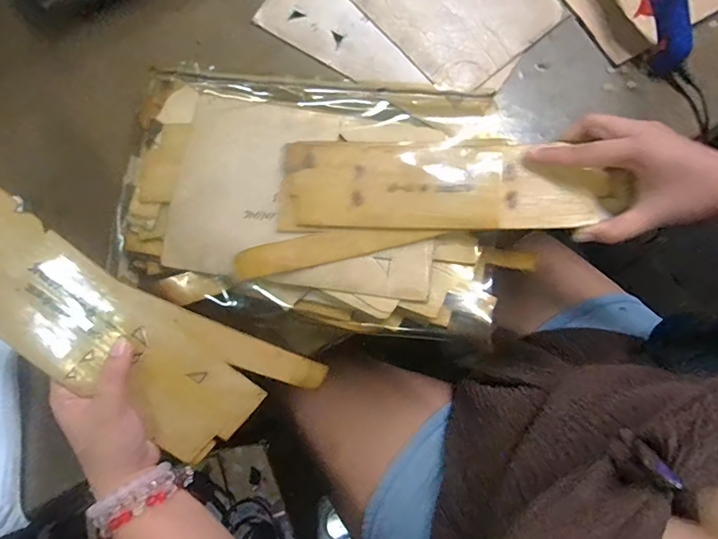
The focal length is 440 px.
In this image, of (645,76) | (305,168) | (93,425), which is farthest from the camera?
(645,76)

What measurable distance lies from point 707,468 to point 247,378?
29.7 cm

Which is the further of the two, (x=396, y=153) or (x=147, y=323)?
(x=396, y=153)

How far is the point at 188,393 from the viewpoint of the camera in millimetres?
352

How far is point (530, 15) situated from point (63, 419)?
21.44 inches

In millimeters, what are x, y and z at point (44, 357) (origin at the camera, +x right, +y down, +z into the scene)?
(-232, 65, 326)

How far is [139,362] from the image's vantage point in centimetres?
33.6

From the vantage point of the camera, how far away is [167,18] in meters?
0.454

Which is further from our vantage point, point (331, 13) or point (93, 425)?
point (331, 13)

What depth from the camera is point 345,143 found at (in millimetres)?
394

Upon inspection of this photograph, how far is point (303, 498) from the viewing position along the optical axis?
81.1cm

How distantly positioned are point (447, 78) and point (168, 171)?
0.274 metres

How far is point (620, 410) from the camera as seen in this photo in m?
0.303

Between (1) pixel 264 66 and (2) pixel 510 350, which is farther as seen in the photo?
(2) pixel 510 350

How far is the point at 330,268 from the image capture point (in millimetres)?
363

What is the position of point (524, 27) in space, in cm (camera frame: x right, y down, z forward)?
(16.5, -24.1, 43.8)

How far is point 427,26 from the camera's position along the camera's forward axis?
43.4 cm

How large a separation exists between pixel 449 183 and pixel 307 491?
672 mm

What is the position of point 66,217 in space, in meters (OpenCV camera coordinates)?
(-0.297, -0.053, 0.448)

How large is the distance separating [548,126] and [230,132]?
299mm

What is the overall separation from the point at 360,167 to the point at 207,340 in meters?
0.192

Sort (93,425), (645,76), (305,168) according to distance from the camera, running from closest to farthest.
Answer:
(93,425) < (305,168) < (645,76)

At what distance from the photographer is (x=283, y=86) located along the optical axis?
42.0 cm
